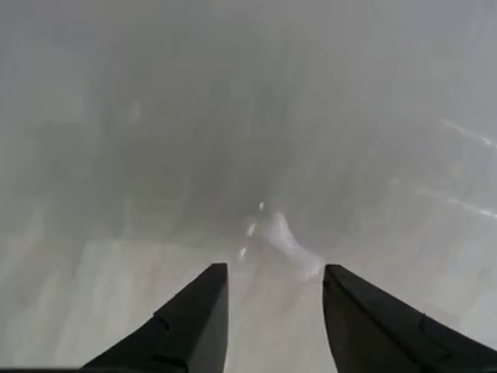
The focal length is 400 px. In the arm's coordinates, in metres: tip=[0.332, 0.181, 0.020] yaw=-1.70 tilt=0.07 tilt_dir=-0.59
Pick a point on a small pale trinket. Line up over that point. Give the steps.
Small pale trinket: at (274, 232)
Spot straight below the gripper: (278, 260)
Error right in the image ≈ -0.001 m
Error up in the image ≈ 0.010 m
Image right, in the arm's axes = (cos(yaw), sin(yaw)) = (cos(-1.70), sin(-1.70)) = (-0.129, -0.992)
Image up, in the arm's axes = (-sin(yaw), cos(yaw)) = (0.992, -0.129)
Move = error right · image right + error up · image up = -0.001 · (-0.129, -0.992) + 0.010 · (0.992, -0.129) = (0.010, 0.000) m
New position = tip + move = (0.332, 0.181) + (0.010, 0.000) = (0.342, 0.181) m
Length of the move = √(0.010² + 0.000²) = 0.010 m
Already lined up (within 0.02 m)? 0.010 < 0.02, so yes
